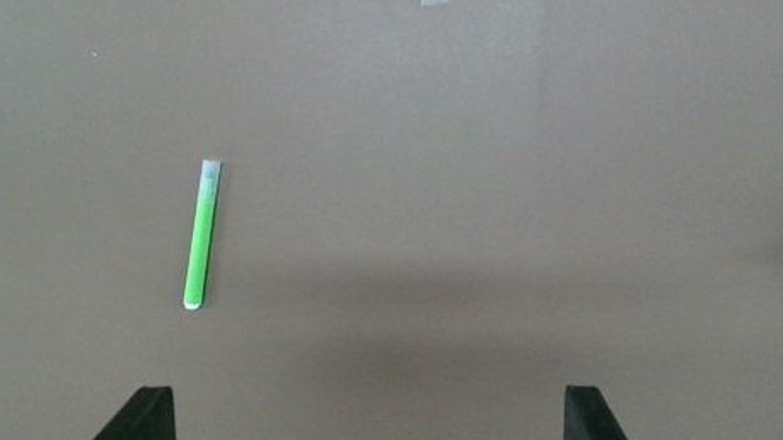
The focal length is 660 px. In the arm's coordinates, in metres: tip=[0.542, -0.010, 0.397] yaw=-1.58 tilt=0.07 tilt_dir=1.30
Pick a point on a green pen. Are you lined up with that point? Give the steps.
Green pen: pixel (208, 178)
Going straight down, the gripper lands at: (434, 190)
Error right in the picture ≈ -0.196 m
Error up in the picture ≈ 0.012 m
Picture right, in the arm's axes = (cos(yaw), sin(yaw)) = (cos(-1.58), sin(-1.58)) = (-0.009, -1.000)
Picture up, in the arm's axes = (-sin(yaw), cos(yaw)) = (1.000, -0.009)
Move = error right × picture right + error up × picture up = -0.196 × (-0.009, -1.000) + 0.012 × (1.000, -0.009) = (0.014, 0.196) m
New position = tip + move = (0.542, -0.010) + (0.014, 0.196) = (0.556, 0.186) m
Length of the move = √(0.014² + 0.196²) = 0.196 m
Lined up (within 0.02 m)? 0.196 ≥ 0.02, so no
